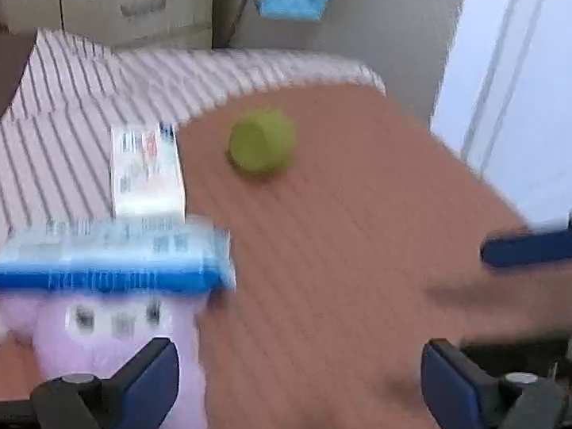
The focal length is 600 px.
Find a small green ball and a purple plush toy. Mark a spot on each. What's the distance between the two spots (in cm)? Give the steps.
Small green ball: at (262, 139), depth ≈ 37.0 cm
Purple plush toy: at (78, 332), depth ≈ 23.8 cm
Gap across the image ≈ 12.1 cm
Depth gap = 37.0 - 23.8 = 13.2 cm
Straight-line distance = sqrt(gap across the image^2 + depth gap^2) = sqrt(12.1^2 + 13.2^2) = 17.9 cm
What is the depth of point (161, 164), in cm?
35.3
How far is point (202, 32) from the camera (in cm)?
128.1
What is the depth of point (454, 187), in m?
0.408
